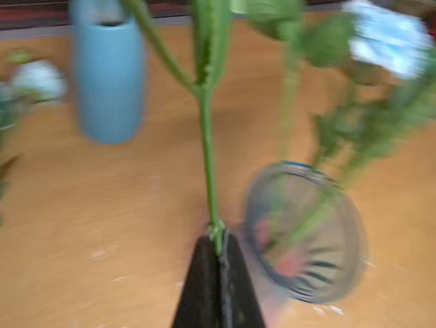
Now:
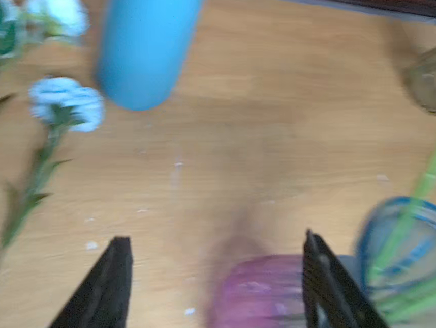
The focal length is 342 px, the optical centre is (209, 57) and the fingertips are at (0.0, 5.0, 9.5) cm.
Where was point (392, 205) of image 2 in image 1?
[269, 169]
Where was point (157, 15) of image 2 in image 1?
[110, 73]
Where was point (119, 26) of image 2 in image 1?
[86, 85]
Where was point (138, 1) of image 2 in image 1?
[93, 68]
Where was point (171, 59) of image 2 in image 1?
[131, 100]
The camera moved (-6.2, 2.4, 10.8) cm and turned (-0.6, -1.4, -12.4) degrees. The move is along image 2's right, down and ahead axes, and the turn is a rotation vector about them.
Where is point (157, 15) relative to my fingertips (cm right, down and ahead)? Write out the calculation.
In image 1: (110, 73)
Lens distortion: small
With the camera's turn undone = (110, 73) rotated by (0.6, 1.4, 12.4) degrees = (118, 49)
Shift in x = 118 - 157 = -39 px
Pixels from centre = 118 - 209 = -91 px
Depth = (focal length * move right - pixels from centre * move ahead) / shift = (342 * (-6.2) - (-91) * 10.8) / (-39) = (-2120.4 - (-982.8)) / (-39) = -1137.6 / (-39) = 29.2 cm
Right of the camera: about -4.5 cm
Down from the camera: about -3.4 cm
Offset = (right, down, depth) - fingertips = (-4.5, -3.4, 29.2) - (0.0, 5.0, 9.5) = (-4.5, -8.4, 19.7) cm
Would closing now pinch that exact spot? no
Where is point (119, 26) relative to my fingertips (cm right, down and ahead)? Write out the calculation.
In image 1: (86, 85)
Lens distortion: small, but non-square pixels can throw off triangulation
Depth: about 31.3 cm
Right of the camera = (x - centre x) * depth / focal length = (119 - 209) * 31.3 / 342 = -8.2 cm
Down from the camera = (y - centre y) * depth / focal length = (26 - 57) * 31.3 / 342 = -2.8 cm
Offset = (right, down, depth) - fingertips = (-8.2, -2.8, 31.3) - (0.0, 5.0, 9.5) = (-8.2, -7.8, 21.8) cm
Would closing now pinch that exact spot? no
